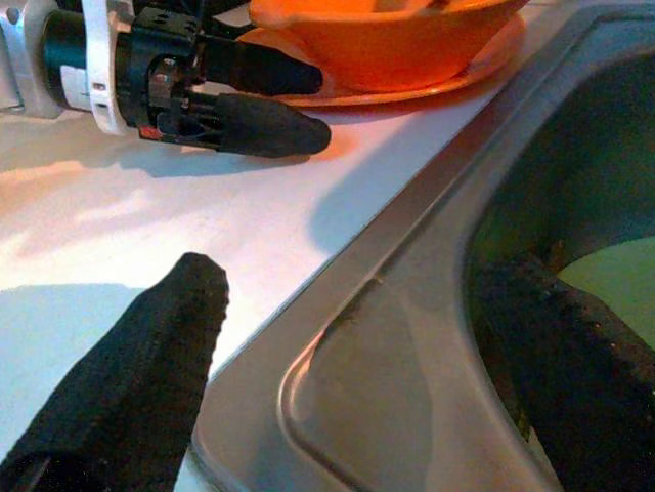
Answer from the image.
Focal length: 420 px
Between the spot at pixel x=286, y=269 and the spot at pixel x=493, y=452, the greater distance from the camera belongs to the spot at pixel x=286, y=269.
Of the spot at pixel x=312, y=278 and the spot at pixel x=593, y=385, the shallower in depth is the spot at pixel x=593, y=385.
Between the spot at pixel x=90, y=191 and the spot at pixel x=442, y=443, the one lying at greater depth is the spot at pixel x=90, y=191.
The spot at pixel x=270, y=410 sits 124 millimeters from the camera.
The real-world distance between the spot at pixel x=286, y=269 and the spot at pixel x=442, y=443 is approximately 91 millimeters.
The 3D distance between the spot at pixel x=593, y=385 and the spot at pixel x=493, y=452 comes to 52 millimeters.
